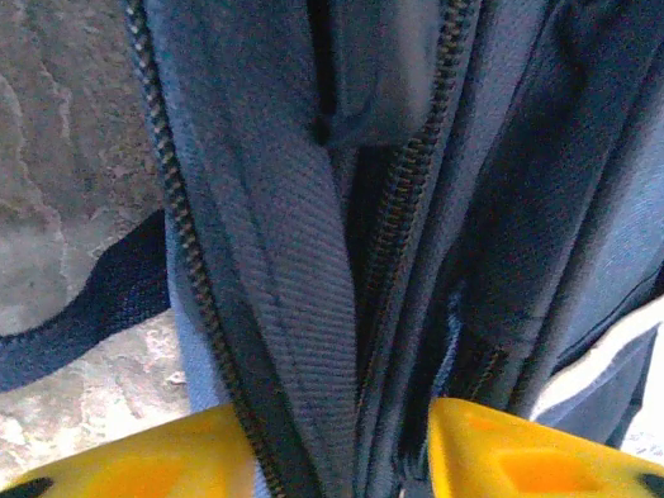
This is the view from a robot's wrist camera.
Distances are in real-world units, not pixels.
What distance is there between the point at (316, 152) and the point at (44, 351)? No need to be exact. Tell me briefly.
6cm or so.
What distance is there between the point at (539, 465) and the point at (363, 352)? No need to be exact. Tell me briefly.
3cm or so.
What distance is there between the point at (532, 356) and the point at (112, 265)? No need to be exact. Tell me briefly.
8cm or so.
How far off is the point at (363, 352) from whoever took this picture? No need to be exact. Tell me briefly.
About 9cm.
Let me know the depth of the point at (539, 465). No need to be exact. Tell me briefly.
Approximately 7cm.
